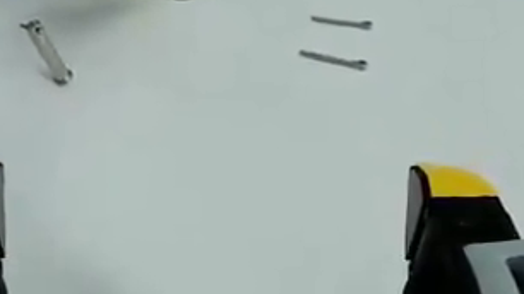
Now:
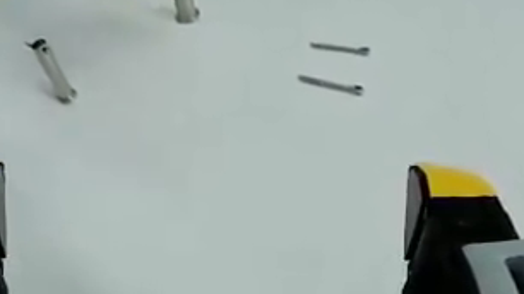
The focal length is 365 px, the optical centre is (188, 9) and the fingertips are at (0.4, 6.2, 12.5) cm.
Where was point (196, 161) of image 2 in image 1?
[195, 142]
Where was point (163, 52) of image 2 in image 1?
[161, 30]
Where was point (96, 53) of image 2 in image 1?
[93, 33]
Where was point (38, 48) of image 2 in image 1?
[31, 29]
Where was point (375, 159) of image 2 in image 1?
[378, 139]
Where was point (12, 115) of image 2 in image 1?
[9, 100]
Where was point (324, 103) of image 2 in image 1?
[327, 79]
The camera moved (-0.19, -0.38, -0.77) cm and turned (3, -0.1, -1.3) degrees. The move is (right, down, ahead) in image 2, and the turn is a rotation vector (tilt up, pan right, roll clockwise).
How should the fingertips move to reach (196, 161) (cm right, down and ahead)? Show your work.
In image 1: (195, 142)
Lens distortion: small
Corrected for the turn = (195, 142) rotated by (-3, 0.1, 1.3) degrees = (192, 164)
Disparity in x = 192 - 196 = -4 px, too small to triangulate
Estimated depth ≈ 22.9 cm
Right of the camera ≈ 0.5 cm
Down from the camera ≈ 10.2 cm
From the fingertips = (right, down, depth) - fingertips = (0.5, 10.2, 22.9) - (0.4, 6.2, 12.5) = (0.1, 4.0, 10.4) cm
Is that point where the fingertips would close? no
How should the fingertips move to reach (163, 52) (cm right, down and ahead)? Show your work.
In image 1: (161, 30)
Lens distortion: small
Corrected for the turn = (161, 30) rotated by (-3, 0.1, 1.3) degrees = (161, 49)
Disparity in y = 49 - 52 = -3 px, too small to triangulate
Estimated depth ≈ 34.5 cm
Right of the camera = (x - centre x) * depth / focal length = (163 - 188) * 34.5 / 365 = -2.4 cm
Down from the camera = (y - centre y) * depth / focal length = (52 - 9) * 34.5 / 365 = 4.1 cm
From the fingertips = (right, down, depth) - fingertips = (-2.4, 4.1, 34.5) - (0.4, 6.2, 12.5) = (-2.8, -2.1, 22.0) cm
Is that point where the fingertips would close? no
